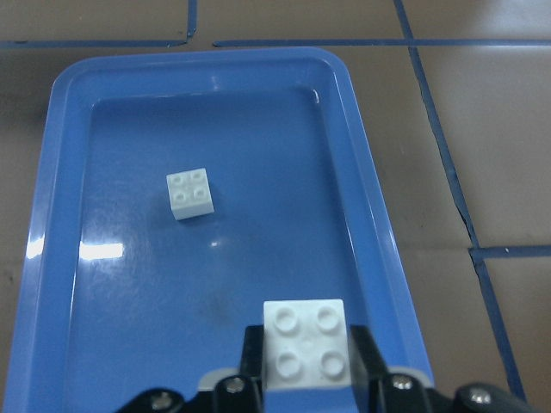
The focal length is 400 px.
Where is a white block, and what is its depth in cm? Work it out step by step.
Position in the image: (305, 331)
Endpoints: (305, 300), (308, 388)
Size in pixels = sqrt((308 - 305)^2 + (388 - 300)^2) = 88 px
Real size ≈ 3.2 cm
Distance from the camera = focal length * real size / size in pixels = 400 * 3.2 / 88 = 14.5 cm
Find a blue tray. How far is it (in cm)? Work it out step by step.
Position in the image: (139, 300)
Endpoints: (29, 242), (383, 203)
Size in pixels = sqrt((383 - 29)^2 + (242 - 203)^2) = 356 px
Real size ≈ 26.0 cm
Distance from the camera = focal length * real size / size in pixels = 400 * 26.0 / 356 = 29.2 cm
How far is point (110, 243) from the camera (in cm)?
31.9
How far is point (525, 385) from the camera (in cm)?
28.5
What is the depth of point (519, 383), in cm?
28.6
